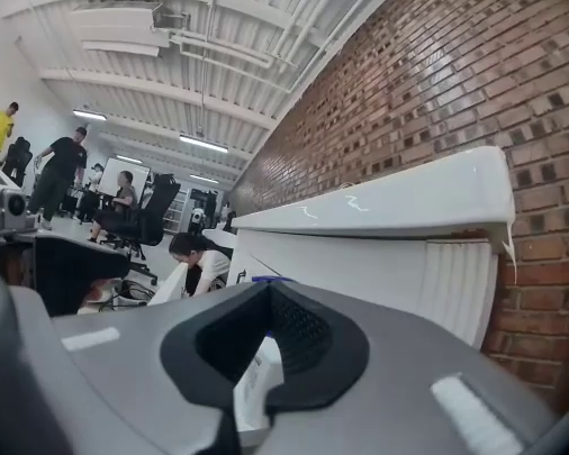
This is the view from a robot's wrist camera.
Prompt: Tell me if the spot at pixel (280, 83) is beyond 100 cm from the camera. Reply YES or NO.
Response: YES.

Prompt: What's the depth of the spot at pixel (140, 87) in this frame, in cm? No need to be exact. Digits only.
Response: 167

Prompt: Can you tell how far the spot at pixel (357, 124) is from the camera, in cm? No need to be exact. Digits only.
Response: 81

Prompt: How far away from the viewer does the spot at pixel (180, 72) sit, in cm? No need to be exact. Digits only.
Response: 165

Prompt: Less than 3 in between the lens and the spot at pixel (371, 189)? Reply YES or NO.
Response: NO.

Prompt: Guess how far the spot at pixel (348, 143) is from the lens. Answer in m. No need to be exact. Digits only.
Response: 0.87

